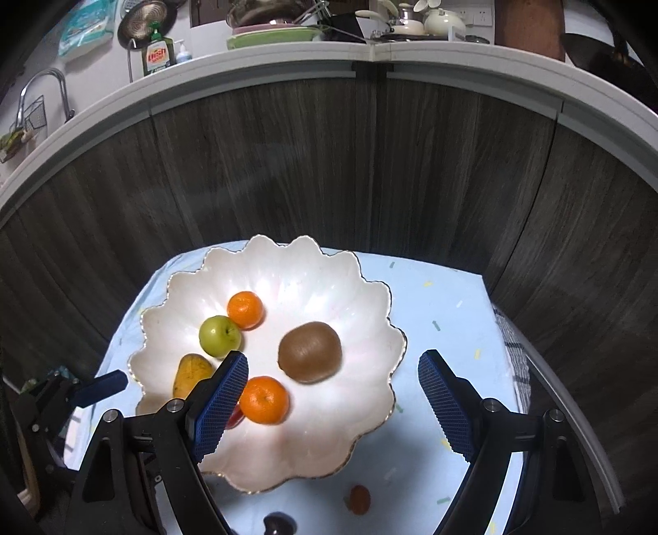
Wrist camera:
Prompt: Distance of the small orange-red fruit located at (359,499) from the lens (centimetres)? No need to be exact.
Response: Roughly 16 cm.

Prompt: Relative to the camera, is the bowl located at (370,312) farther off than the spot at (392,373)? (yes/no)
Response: yes

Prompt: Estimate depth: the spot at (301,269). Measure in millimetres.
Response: About 315 mm.

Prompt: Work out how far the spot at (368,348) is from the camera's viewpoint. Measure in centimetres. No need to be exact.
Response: Approximately 25 cm.

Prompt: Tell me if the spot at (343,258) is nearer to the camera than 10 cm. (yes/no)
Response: no

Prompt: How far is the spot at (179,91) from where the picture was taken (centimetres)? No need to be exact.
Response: It's about 27 cm away.

